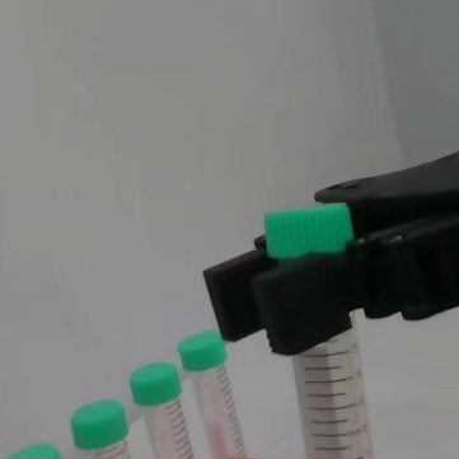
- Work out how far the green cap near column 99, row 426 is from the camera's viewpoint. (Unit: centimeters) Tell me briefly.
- The green cap near column 99, row 426 sits 30.1 cm from the camera.
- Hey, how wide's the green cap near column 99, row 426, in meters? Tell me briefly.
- The green cap near column 99, row 426 measures 0.021 m across.
